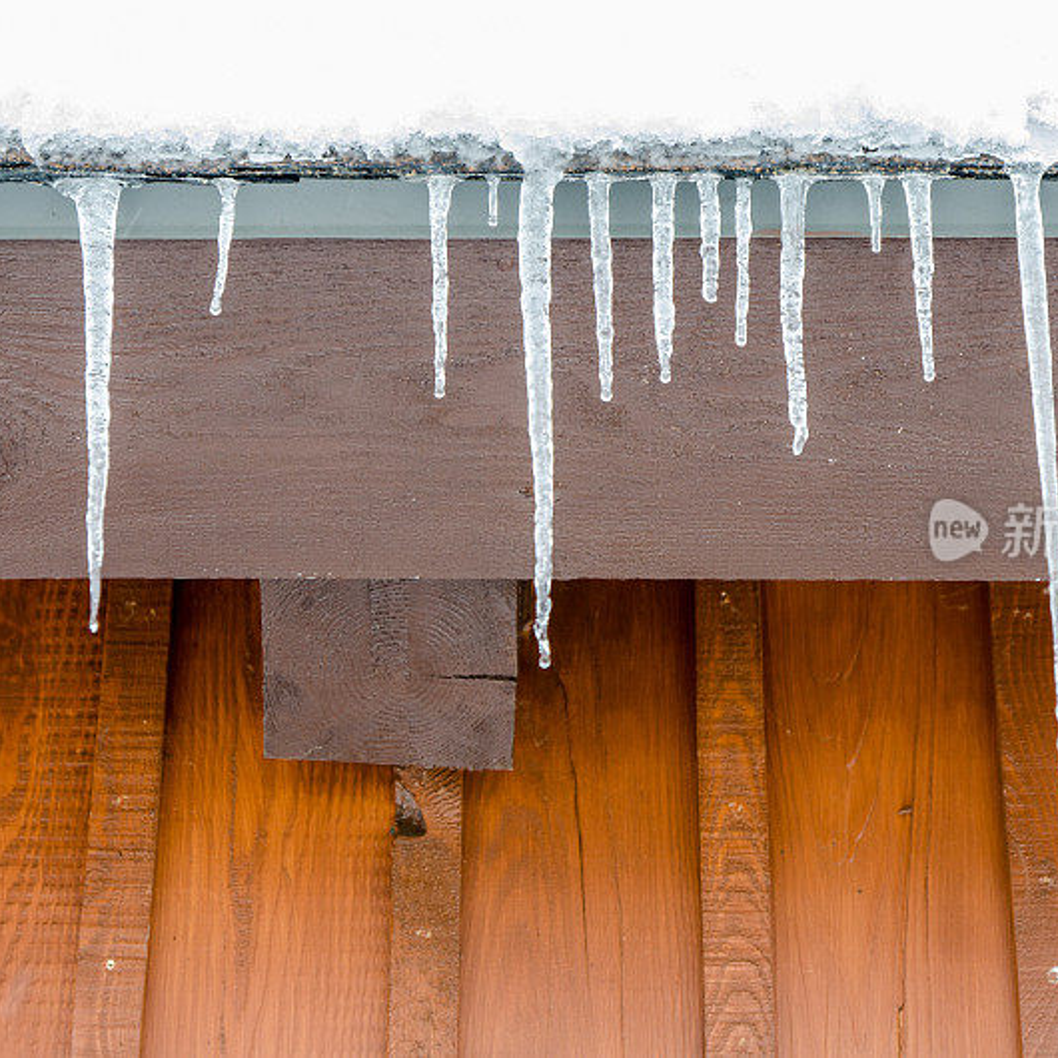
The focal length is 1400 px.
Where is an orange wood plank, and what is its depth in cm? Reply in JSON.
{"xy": [591, 839], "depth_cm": 96.3}
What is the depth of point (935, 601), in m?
0.997
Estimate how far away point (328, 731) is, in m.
0.860
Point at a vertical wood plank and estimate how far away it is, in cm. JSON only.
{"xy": [731, 817], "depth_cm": 93.9}
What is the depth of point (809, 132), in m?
0.695
